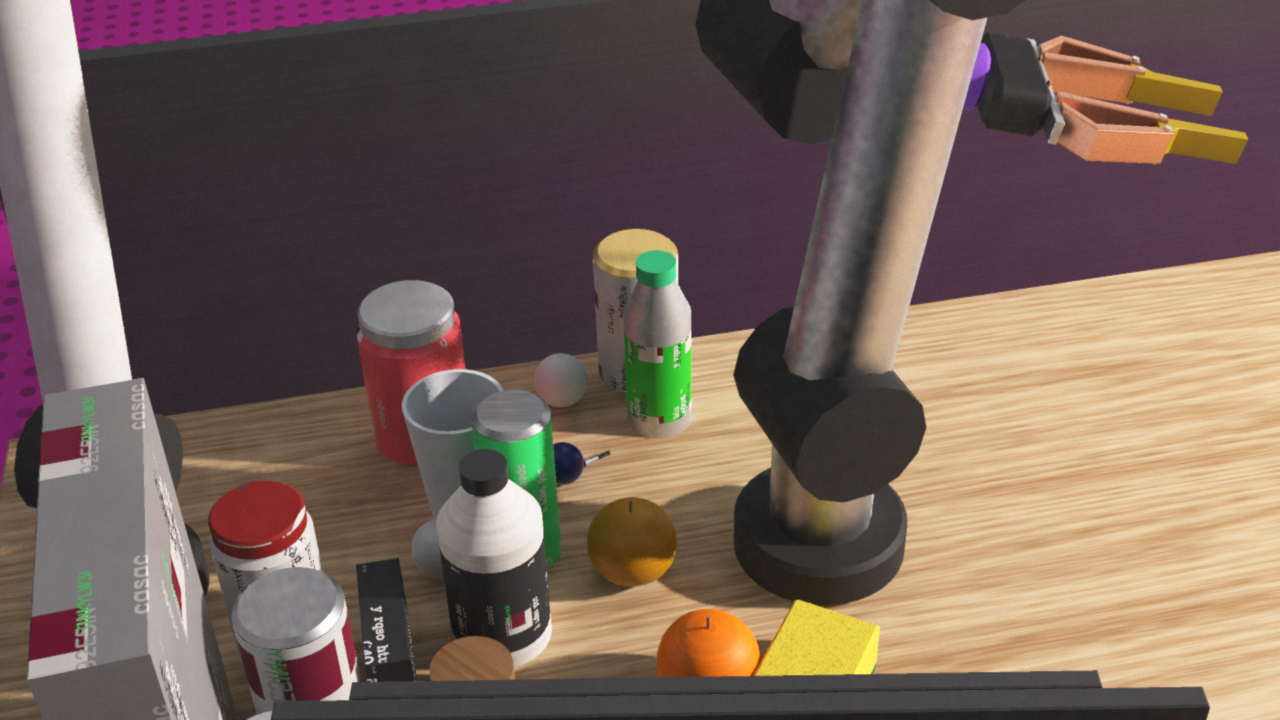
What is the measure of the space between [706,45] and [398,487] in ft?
1.347

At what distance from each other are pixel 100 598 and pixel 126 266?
2.537ft

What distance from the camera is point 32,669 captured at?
0.692 metres

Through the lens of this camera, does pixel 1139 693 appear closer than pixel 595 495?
Yes

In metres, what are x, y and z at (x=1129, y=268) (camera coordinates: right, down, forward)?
(0.532, -0.099, 1.698)

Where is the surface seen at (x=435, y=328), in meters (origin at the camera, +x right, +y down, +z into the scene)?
(-0.148, -0.023, 1.131)

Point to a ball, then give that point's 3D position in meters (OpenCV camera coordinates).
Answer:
(567, 463), at (-0.054, 0.077, 1.160)

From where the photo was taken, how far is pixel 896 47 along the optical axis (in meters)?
0.866

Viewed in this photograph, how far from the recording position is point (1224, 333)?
1310 mm

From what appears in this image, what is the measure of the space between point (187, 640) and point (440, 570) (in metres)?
0.264

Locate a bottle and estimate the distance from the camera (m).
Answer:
(495, 559), 0.976 m

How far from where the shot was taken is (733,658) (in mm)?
971

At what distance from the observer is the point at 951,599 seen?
1078 millimetres

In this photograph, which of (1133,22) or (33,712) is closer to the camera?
(33,712)

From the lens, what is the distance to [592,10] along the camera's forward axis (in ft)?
4.542

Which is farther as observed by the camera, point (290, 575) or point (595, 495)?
point (595, 495)

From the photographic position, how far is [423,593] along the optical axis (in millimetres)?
1095

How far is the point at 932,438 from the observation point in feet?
3.979

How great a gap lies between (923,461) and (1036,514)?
0.095m
